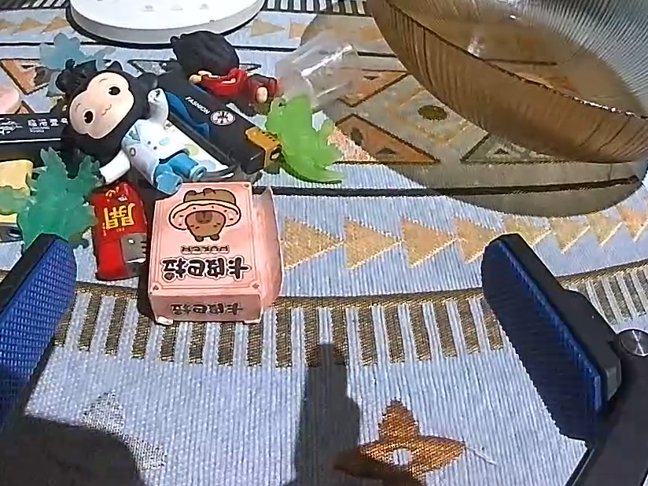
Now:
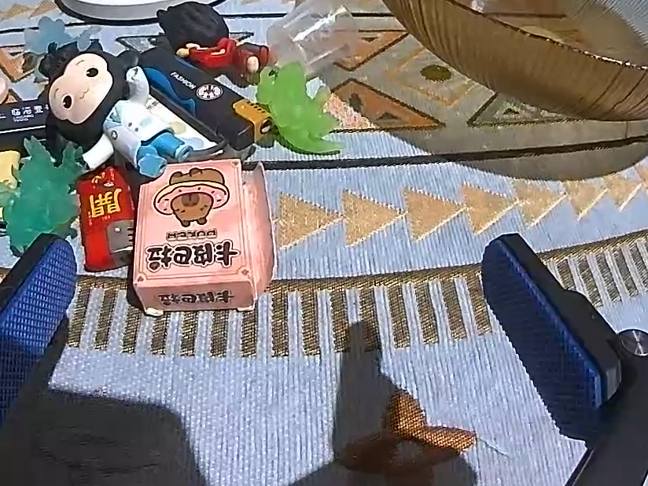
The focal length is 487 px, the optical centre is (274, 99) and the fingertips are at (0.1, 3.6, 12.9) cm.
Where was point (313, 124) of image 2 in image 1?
[318, 155]
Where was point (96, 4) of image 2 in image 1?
[110, 25]
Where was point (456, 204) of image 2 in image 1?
[449, 235]
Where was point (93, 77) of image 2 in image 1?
[115, 95]
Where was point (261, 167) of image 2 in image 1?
[269, 191]
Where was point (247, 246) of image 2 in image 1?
[257, 262]
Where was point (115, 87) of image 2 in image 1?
[136, 107]
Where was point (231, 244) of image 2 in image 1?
[243, 260]
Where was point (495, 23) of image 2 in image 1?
[491, 68]
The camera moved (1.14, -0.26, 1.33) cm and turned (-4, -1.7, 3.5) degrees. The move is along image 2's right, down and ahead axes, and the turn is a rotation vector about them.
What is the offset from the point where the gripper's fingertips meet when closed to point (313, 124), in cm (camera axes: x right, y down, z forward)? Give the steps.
In image 1: (318, 155)
Lens distortion: small
With the camera's turn undone = (318, 155) rotated by (4, 1.7, -3.5) degrees = (335, 118)
Parallax in x = 335 - 313 = 22 px
Pixels from centre = 335 - 274 = 61 px
Depth = (focal length * move right - pixels from centre * move ahead) / parallax = (487 * 1.14 - 61 * 1.33) / 22 = (555.18 - 81.13) / 22 = 474.05 / 22 = 21.5 cm
Right of the camera = (x - centre x) * depth / focal length = (313 - 274) * 21.5 / 487 = 1.7 cm
Down from the camera = (y - centre y) * depth / focal length = (124 - 99) * 21.5 / 487 = 1.1 cm
From the fingertips = (right, down, depth) - fingertips = (1.7, 1.1, 21.5) - (0.1, 3.6, 12.9) = (1.6, -2.5, 8.6) cm
Between the fingers? no
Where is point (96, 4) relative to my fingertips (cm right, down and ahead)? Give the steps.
In image 1: (110, 25)
Lens distortion: too large to triangulate
Depth: about 30.0 cm
Right of the camera: about -11.7 cm
Down from the camera: about -6.2 cm
From the fingertips = (right, down, depth) - fingertips = (-11.7, -6.2, 30.0) - (0.1, 3.6, 12.9) = (-11.8, -9.8, 17.1) cm
Between the fingers? no
